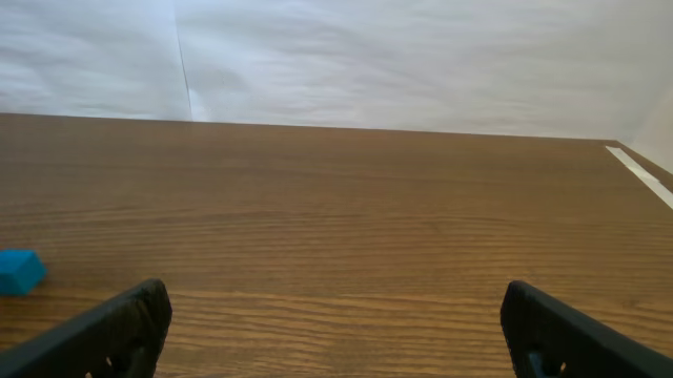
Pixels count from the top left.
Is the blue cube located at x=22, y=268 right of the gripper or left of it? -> left
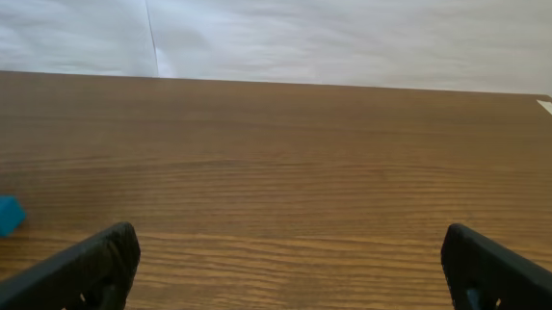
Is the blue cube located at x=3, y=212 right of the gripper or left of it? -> left
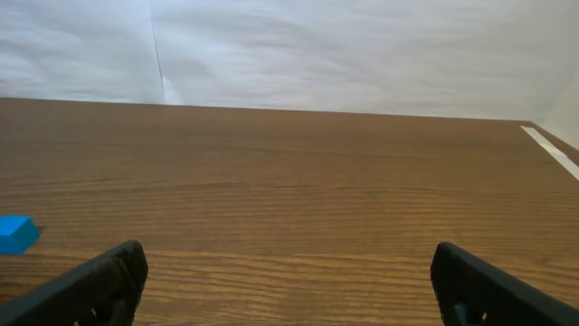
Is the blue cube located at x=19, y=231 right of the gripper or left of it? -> left
